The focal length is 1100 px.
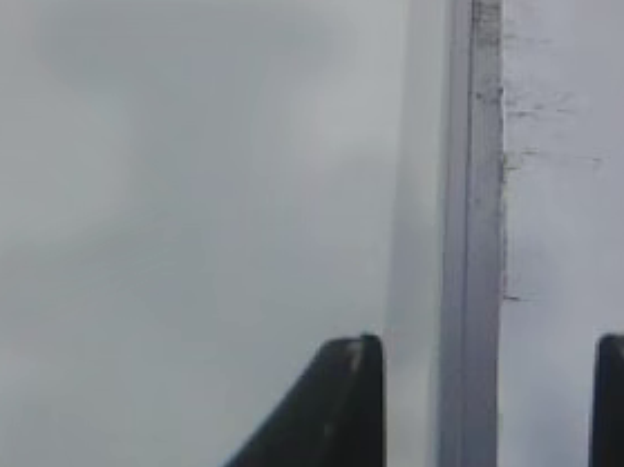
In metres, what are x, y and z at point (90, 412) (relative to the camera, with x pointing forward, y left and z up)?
(0.335, 0.062, -0.050)

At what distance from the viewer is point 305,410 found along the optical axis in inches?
3.97

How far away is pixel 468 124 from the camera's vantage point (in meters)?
0.37

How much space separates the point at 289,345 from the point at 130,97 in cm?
10.8

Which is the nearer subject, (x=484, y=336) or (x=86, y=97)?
(x=484, y=336)

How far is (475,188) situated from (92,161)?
0.413 ft

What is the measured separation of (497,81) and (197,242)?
11.5 centimetres

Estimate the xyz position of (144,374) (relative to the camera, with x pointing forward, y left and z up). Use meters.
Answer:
(0.339, 0.048, -0.040)

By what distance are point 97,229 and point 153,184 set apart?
0.073ft

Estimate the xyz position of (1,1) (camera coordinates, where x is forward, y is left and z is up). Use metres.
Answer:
(0.409, 0.110, 0.084)

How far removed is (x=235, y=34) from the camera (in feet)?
1.31

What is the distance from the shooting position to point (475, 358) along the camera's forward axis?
32.7 cm

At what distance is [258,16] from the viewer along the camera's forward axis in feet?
1.32

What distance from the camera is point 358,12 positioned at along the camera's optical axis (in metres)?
0.40

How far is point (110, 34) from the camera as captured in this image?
40.0 centimetres

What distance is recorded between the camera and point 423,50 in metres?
0.39

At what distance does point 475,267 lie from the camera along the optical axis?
0.34 m

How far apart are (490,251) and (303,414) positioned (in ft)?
0.82

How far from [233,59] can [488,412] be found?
0.514 feet
